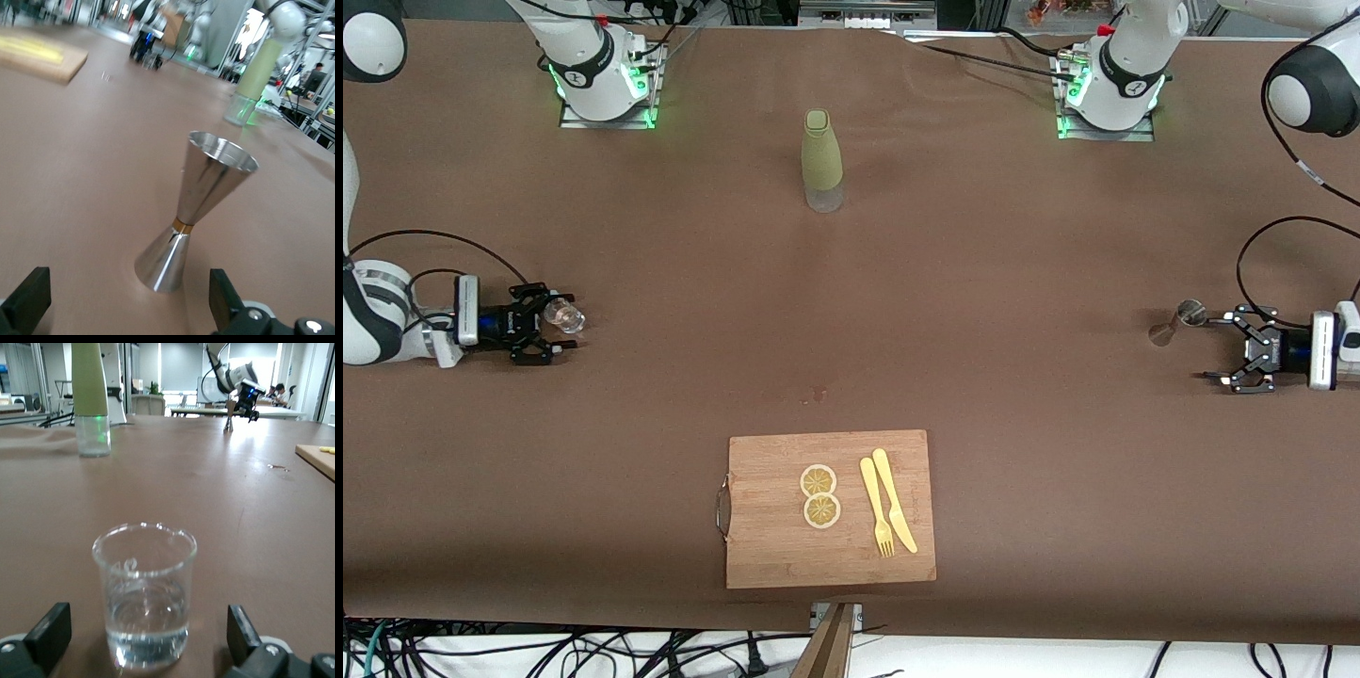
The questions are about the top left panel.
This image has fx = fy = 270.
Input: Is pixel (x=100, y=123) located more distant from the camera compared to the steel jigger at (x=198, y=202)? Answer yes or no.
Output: yes
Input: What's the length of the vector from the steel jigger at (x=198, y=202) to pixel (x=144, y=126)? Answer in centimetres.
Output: 34.5 cm
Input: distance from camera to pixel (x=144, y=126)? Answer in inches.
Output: 19.6 in
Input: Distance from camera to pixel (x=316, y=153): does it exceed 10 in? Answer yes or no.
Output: yes
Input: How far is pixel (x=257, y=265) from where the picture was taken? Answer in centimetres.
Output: 27.5 cm
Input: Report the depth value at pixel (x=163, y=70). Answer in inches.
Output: 49.8 in
